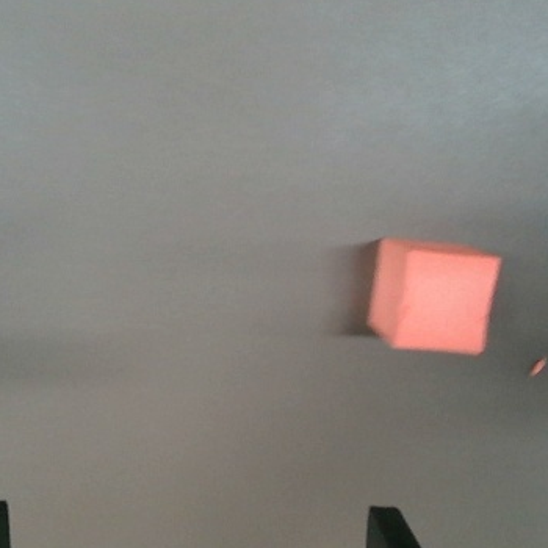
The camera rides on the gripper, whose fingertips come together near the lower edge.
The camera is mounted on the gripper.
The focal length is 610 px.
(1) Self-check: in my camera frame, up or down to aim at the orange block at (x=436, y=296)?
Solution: Up
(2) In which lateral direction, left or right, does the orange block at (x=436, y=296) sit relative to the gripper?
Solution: Right
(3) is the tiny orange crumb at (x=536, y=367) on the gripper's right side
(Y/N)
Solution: Y
